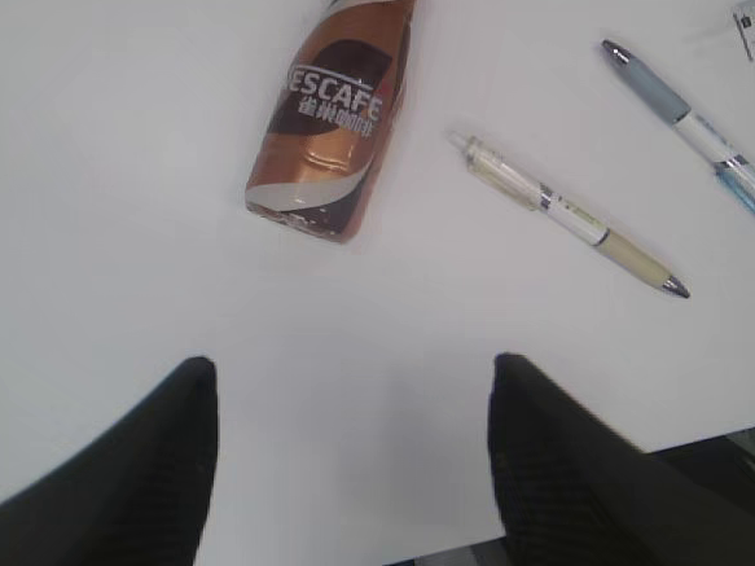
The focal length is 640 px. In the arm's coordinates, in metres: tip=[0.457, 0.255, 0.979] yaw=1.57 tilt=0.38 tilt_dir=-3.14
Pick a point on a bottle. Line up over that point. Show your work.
Bottle: pixel (330, 128)
Going straight down, the gripper lands at: (348, 294)
Error right in the image ≈ -0.008 m
Error up in the image ≈ 0.080 m
Image right, in the arm's axes = (cos(yaw), sin(yaw)) = (cos(1.57), sin(1.57)) = (0.001, 1.000)
Image up, in the arm's axes = (-sin(yaw), cos(yaw)) = (-1.000, 0.001)
Move = error right · image right + error up · image up = -0.008 · (0.001, 1.000) + 0.080 · (-1.000, 0.001) = (-0.080, -0.008) m
Target = tip + move = (0.457, 0.255) + (-0.080, -0.008) = (0.377, 0.247) m
Length of the move = √((-0.080)² + (-0.008)²) = 0.080 m
Already lined up (within 0.02 m)? 0.080 ≥ 0.02, so no
